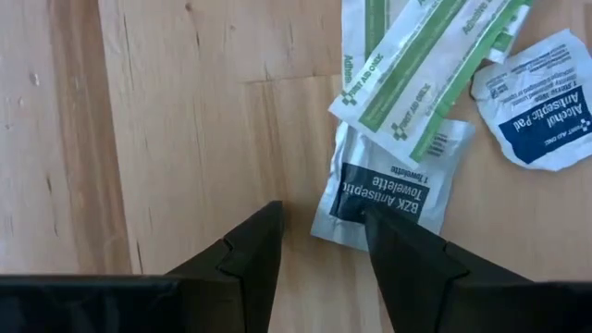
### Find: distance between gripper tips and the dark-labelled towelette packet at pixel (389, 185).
around 26 millimeters

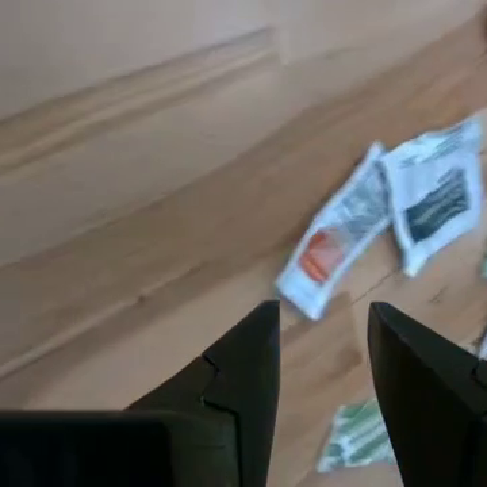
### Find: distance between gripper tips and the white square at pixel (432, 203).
around 97 millimeters

